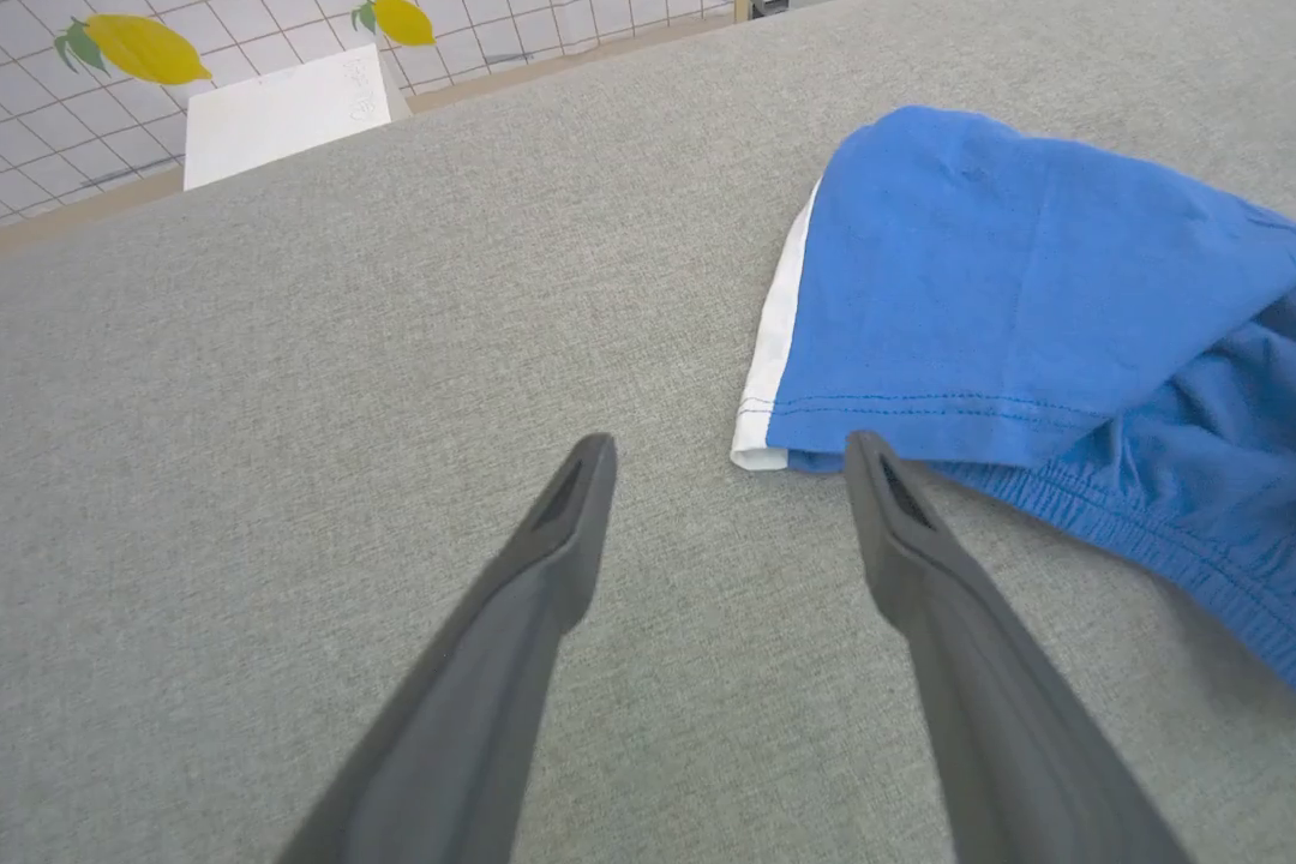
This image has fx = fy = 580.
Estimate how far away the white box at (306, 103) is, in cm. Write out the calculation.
True size ~ 22.9 cm
Opposite edges: (186, 144), (389, 76)
Size in pixels = sqrt((389 - 186)**2 + (144 - 76)**2) = 214 px
Distance = focal length * true size / size in pixels = 580 * 22.9 / 214 = 62.1 cm
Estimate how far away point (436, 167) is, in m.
0.27
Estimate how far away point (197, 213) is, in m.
0.26
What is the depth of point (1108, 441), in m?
0.17
